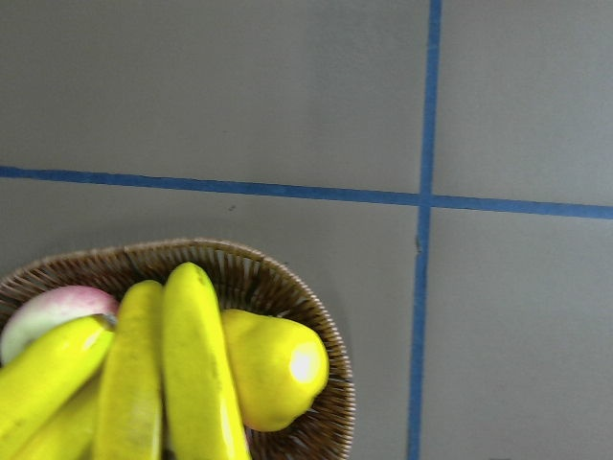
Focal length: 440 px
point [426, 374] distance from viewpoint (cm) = 35.3
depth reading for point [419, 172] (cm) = 36.6
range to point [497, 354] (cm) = 35.0
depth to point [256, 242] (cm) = 37.0
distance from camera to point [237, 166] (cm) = 37.6
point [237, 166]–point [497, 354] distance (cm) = 26.1
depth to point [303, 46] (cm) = 38.1
